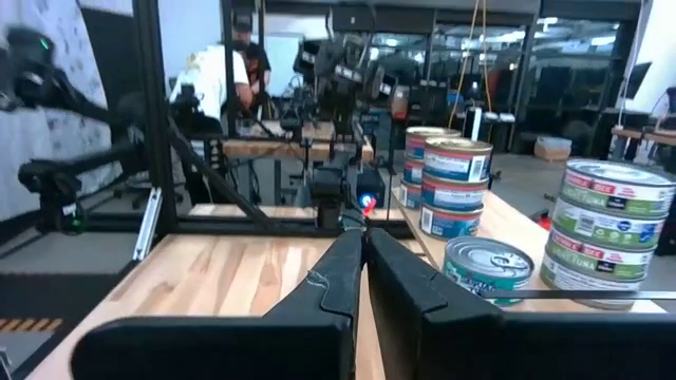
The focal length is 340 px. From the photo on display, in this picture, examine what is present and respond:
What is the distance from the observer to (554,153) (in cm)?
478.6

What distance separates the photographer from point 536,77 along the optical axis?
457.2 centimetres

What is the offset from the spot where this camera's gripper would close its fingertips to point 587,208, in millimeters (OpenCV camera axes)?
(275, 6, 276)

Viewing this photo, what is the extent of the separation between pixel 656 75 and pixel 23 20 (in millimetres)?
5875

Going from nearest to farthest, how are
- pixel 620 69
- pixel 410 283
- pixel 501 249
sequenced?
pixel 410 283 → pixel 501 249 → pixel 620 69

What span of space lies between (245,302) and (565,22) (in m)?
5.441

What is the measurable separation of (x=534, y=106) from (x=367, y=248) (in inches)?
213.29

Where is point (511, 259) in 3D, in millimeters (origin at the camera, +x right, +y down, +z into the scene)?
(182, 75, 353)

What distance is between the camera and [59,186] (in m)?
0.710

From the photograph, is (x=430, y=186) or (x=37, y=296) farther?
(x=37, y=296)

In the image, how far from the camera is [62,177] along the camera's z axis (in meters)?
0.707

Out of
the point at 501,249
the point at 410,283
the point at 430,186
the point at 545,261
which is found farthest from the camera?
the point at 430,186

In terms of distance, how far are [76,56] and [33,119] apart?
0.828 meters

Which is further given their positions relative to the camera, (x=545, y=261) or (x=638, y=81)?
(x=638, y=81)

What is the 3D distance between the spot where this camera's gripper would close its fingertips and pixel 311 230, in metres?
0.680

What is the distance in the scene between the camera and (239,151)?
1757 millimetres

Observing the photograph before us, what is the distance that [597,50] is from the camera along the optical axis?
4.371 metres

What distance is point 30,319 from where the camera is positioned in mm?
1613

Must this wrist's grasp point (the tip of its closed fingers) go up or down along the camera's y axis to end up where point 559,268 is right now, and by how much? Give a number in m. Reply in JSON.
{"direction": "down", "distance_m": 0.080}

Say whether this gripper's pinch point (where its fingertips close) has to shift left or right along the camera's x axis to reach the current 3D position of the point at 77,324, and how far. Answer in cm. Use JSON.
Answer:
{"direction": "left", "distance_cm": 38.7}

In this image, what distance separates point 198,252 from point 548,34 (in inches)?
208.15

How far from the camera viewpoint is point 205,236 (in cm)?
77.2

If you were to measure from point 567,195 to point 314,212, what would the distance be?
0.609 meters

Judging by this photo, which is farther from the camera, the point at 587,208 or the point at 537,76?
the point at 537,76

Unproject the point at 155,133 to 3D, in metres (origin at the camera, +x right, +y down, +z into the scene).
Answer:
(-0.360, -0.107, 0.683)

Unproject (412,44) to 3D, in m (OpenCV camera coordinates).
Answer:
(0.891, -1.651, 3.975)

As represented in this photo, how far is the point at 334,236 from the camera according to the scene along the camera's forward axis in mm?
779
